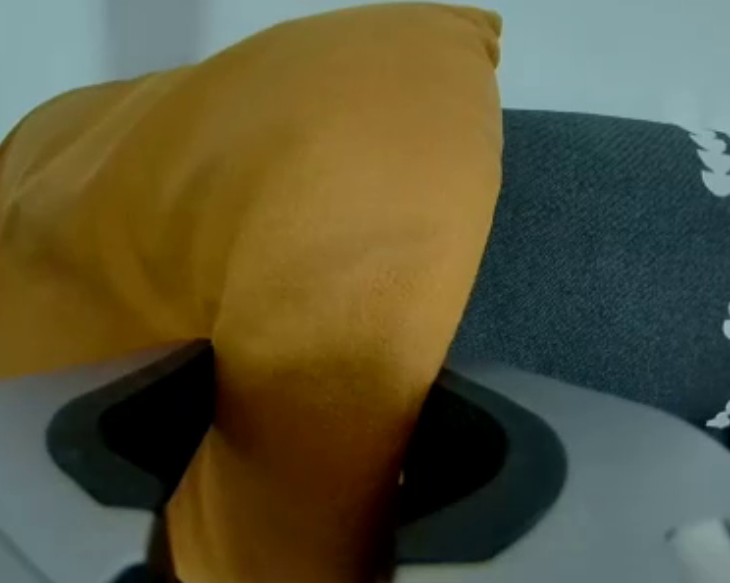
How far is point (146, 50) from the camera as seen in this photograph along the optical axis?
0.755ft

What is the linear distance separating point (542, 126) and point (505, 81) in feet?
0.165

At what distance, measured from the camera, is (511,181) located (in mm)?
213

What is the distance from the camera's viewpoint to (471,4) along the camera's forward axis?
0.169 metres

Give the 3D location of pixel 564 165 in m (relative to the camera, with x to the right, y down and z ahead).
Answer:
(0.159, -0.086, 0.202)

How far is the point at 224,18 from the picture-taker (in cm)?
20.0

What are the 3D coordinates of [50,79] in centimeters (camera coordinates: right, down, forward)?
(-60.6, -36.7, 27.2)

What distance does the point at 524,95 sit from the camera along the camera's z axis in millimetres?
210

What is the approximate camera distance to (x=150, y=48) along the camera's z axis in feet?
0.748

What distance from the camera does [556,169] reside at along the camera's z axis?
0.204 meters

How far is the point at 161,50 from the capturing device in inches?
9.02

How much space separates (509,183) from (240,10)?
30.9 centimetres

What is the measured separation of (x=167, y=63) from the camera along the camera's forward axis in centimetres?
24.1

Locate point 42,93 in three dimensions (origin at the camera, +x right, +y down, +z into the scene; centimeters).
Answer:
(-66.5, -36.2, 29.5)
